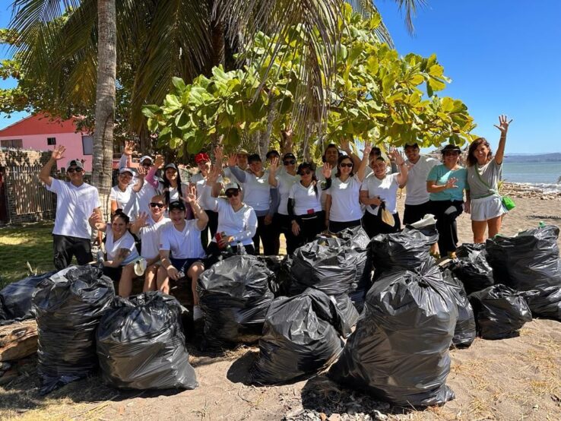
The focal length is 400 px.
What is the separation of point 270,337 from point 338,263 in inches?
38.3

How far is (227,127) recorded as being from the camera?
3.79 m

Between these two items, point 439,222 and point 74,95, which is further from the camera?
point 74,95

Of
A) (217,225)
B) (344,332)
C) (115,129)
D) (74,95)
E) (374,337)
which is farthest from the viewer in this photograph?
(115,129)

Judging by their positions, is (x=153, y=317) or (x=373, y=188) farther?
(x=373, y=188)

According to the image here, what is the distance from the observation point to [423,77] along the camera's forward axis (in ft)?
12.4

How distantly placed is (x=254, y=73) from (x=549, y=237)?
11.0 ft

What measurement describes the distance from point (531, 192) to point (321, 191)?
2460 cm

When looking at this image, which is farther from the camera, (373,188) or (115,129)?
(115,129)

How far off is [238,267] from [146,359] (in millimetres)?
1059

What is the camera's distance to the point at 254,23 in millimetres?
3191

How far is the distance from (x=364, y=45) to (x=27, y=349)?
4213mm

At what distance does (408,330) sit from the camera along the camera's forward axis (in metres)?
2.54

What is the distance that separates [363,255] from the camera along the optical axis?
13.1ft

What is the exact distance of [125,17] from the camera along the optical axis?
25.5 feet

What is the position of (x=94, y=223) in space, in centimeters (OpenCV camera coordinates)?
(-212, 14, 456)

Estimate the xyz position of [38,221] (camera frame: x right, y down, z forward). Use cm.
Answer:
(-831, 38, 1375)

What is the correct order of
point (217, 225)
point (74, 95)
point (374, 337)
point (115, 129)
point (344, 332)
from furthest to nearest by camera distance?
point (115, 129)
point (74, 95)
point (217, 225)
point (344, 332)
point (374, 337)

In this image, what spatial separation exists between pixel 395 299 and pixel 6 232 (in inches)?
480

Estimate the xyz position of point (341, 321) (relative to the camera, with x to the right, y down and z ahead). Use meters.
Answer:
(0.51, 0.91, 3.31)

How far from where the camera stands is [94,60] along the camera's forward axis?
8.46m

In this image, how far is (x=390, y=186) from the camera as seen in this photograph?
16.7 ft

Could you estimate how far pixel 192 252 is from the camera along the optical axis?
4.29 m
